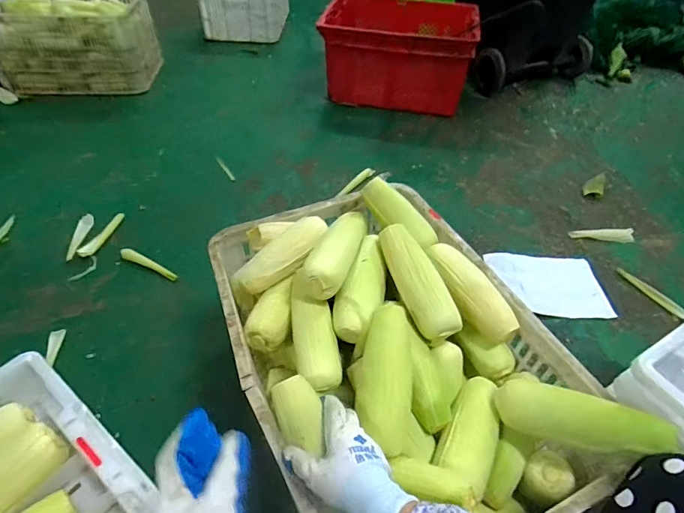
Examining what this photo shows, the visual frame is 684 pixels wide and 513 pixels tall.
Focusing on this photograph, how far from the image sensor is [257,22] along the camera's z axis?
2389 mm

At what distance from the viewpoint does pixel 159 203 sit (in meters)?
1.348

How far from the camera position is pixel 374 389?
543 millimetres

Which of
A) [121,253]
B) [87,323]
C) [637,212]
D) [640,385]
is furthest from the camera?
[637,212]

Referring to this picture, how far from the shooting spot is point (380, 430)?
527 mm

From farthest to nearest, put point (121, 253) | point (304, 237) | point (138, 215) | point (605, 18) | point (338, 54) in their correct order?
point (605, 18) → point (338, 54) → point (138, 215) → point (121, 253) → point (304, 237)

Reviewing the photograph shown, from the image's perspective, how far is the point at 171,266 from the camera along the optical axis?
3.703ft

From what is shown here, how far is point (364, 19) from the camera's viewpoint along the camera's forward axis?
2.079 metres

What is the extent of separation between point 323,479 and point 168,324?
0.699 meters

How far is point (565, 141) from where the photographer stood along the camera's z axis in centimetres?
178.6

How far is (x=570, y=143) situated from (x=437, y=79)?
624mm

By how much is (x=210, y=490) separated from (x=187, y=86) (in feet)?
6.860

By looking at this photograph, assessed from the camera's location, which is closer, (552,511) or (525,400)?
(552,511)

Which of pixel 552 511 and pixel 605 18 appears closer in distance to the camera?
pixel 552 511

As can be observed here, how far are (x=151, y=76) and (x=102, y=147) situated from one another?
64.4 cm

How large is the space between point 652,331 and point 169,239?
1.320 meters

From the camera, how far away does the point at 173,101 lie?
6.149ft

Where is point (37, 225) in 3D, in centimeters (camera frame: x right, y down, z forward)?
(-93.3, -9.5, 126.1)

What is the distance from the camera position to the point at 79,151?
1.544 meters

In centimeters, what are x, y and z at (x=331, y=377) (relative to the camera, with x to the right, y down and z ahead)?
(-1.5, 16.9, 58.1)

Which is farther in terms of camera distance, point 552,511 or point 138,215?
point 138,215

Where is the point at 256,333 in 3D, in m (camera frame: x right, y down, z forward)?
(-0.129, 0.116, 0.629)

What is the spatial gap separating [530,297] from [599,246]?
31.3cm
